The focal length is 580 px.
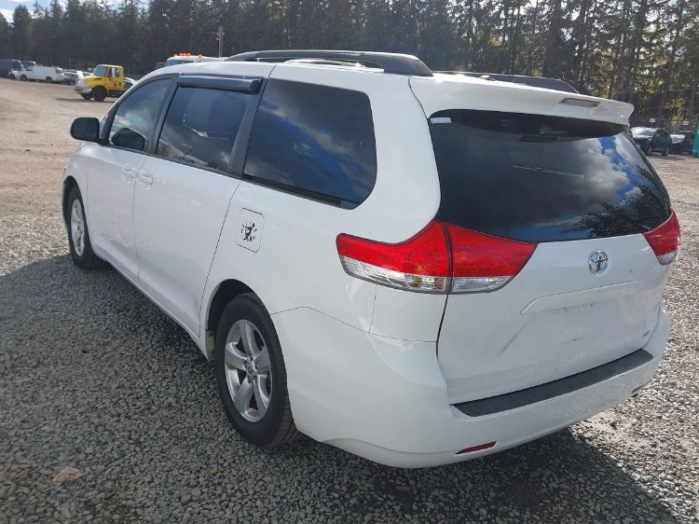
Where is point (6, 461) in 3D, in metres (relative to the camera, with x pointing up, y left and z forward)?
(-0.93, 1.60, 2.72)

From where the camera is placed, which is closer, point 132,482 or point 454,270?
point 454,270

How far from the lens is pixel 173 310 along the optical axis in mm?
3590

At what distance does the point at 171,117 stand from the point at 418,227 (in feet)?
7.69

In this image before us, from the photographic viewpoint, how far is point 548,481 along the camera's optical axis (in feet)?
9.40

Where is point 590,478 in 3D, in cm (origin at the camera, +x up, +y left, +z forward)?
(-109, -121, 292)

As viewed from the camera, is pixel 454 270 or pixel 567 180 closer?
pixel 454 270

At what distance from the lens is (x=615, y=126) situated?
113 inches

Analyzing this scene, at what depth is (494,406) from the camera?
2.30m

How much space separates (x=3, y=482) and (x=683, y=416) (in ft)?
12.2

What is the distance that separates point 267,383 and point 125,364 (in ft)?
4.51

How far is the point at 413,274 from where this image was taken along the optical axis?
2107mm

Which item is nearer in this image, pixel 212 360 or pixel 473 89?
pixel 473 89

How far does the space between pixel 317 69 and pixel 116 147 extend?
7.81ft

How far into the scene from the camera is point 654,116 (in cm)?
5921

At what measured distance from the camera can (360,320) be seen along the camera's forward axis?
7.21ft

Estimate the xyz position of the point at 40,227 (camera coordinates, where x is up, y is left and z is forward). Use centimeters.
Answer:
(42, 369, 699)

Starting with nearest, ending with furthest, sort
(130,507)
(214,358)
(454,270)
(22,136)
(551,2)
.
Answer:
(454,270) < (130,507) < (214,358) < (22,136) < (551,2)

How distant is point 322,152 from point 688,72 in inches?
2343

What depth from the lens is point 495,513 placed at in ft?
8.60

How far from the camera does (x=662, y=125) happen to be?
49.2 metres

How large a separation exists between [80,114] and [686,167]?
2809 cm

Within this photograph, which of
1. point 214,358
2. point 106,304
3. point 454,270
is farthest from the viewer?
point 106,304
